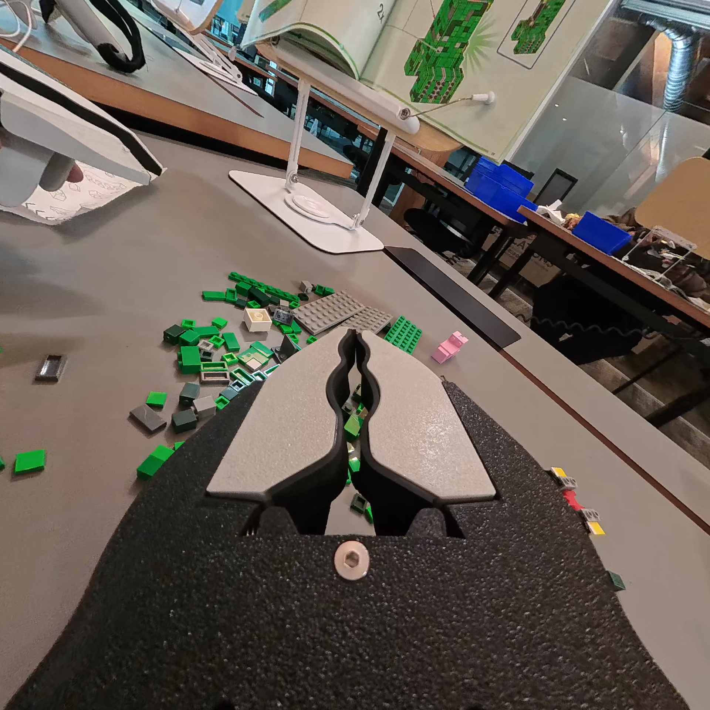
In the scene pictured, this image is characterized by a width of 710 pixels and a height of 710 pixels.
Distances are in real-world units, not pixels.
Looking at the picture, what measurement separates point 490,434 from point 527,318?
346.0cm

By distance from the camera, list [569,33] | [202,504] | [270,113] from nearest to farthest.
[202,504] → [569,33] → [270,113]

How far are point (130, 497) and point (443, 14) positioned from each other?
494mm

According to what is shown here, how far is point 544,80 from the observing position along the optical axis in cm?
30.5

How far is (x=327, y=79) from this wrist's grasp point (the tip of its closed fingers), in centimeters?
37.7

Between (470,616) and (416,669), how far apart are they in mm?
10

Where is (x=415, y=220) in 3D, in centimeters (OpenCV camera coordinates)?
(44.2, -98.0, 216.5)

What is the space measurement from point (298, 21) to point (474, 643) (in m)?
0.46

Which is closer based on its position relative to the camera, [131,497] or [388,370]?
[388,370]

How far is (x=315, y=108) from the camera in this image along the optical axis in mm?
2331

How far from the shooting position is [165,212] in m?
0.30

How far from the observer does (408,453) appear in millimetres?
72

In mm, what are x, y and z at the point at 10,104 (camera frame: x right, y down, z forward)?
(-149, -108, 129)

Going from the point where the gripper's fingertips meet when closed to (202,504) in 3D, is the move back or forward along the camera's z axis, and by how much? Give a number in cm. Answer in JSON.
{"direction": "back", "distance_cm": 8.2}

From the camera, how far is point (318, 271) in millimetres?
343

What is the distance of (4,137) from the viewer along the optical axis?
142 millimetres

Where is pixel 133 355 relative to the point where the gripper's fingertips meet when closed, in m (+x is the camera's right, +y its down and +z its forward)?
(-0.130, 0.010, 0.031)

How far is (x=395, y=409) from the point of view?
84mm

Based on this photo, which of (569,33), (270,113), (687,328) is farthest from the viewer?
(687,328)

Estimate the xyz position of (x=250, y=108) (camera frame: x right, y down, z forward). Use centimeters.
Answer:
(-23.2, -54.7, 66.1)

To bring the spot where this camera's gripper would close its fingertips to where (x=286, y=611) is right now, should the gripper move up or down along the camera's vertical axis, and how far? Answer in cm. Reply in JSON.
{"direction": "down", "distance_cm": 4.7}

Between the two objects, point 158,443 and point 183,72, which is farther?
point 183,72

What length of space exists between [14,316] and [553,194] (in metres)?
2.75

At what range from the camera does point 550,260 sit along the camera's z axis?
4.572 ft

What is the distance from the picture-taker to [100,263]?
0.21 meters

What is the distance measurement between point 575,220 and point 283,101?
340.2cm

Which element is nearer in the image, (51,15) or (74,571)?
(74,571)
